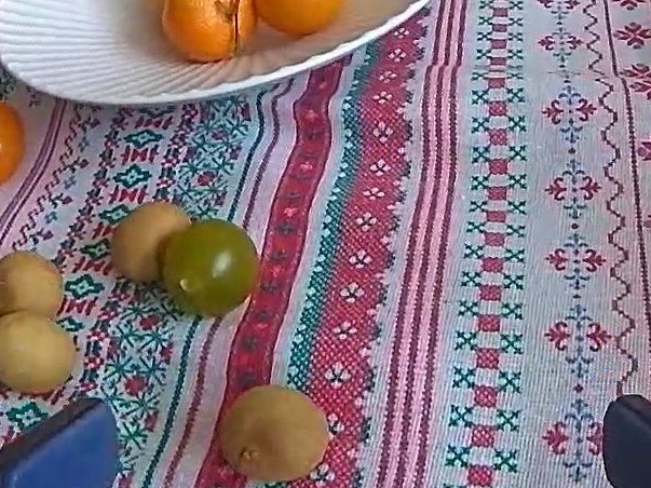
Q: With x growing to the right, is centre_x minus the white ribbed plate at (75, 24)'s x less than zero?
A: No
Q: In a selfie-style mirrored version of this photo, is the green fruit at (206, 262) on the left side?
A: No
